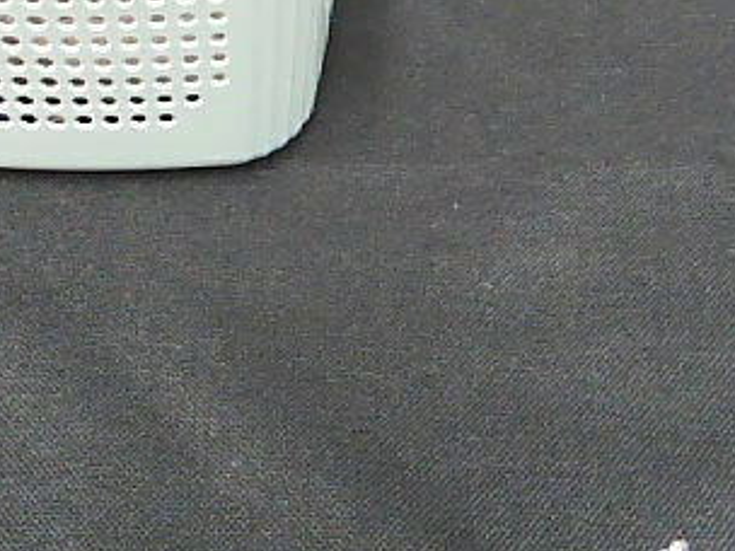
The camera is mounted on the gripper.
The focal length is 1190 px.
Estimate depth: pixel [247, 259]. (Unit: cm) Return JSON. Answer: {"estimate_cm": 45}
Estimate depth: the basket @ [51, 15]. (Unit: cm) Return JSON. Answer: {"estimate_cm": 39}
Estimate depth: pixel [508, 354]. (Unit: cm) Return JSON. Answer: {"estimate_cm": 43}
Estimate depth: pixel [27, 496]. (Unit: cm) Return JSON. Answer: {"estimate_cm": 39}
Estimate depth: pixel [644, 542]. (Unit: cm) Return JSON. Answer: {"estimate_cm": 39}
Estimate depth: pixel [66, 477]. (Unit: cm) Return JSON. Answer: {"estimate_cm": 39}
